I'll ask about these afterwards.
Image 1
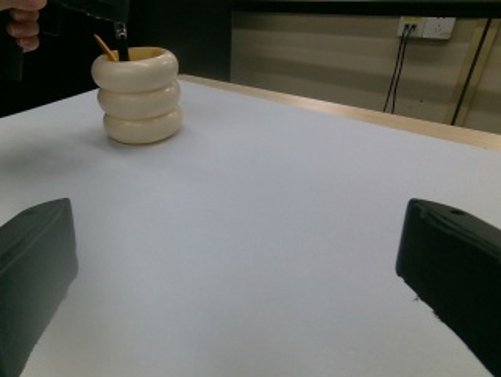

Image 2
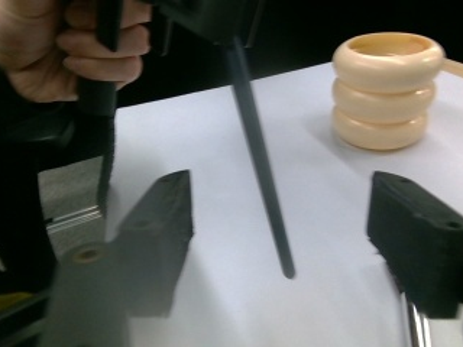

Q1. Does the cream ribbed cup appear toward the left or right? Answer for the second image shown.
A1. right

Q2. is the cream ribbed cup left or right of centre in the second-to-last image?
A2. left

